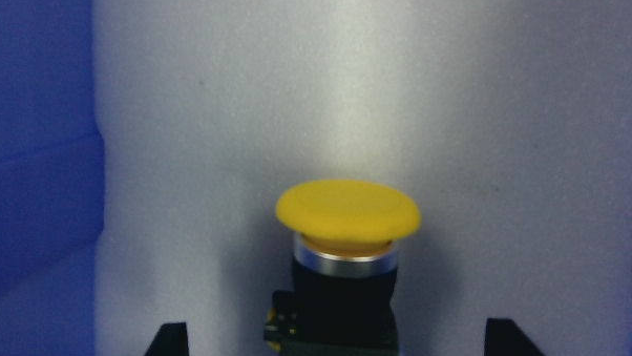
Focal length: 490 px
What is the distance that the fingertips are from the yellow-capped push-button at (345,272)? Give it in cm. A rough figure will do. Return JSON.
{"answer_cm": 4}
